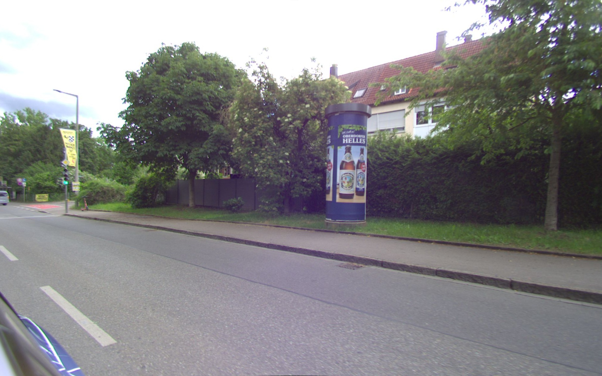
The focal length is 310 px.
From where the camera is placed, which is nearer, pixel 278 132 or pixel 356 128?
pixel 356 128

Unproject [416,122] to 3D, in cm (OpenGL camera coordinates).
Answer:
(745, 390, -1943)

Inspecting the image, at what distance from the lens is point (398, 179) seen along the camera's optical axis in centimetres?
1239

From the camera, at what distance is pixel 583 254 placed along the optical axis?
6238mm

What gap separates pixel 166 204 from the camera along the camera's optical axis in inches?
1013

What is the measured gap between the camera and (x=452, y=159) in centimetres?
1104

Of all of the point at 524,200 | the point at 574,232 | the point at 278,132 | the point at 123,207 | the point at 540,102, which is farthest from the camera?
the point at 123,207

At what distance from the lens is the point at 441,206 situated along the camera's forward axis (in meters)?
11.4

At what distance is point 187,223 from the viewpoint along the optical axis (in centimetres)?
1508

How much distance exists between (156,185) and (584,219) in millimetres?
23461

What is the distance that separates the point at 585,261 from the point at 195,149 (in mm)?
15751

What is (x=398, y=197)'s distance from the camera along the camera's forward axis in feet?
41.0

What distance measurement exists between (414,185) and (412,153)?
1.19 m

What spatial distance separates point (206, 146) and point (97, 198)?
1953cm

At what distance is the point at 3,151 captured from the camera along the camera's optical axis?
193 feet

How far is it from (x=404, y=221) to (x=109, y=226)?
44.6 feet

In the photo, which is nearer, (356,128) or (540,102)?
(540,102)

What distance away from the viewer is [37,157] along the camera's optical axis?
53.2 meters

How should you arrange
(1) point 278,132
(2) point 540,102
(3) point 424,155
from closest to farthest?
(2) point 540,102, (3) point 424,155, (1) point 278,132

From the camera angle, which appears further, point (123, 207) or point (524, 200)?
point (123, 207)

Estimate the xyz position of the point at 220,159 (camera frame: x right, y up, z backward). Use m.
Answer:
(-3.96, 1.38, -16.33)

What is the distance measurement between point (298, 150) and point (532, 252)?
9916 millimetres

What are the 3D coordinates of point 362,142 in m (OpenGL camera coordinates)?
(2.19, 1.44, -10.38)
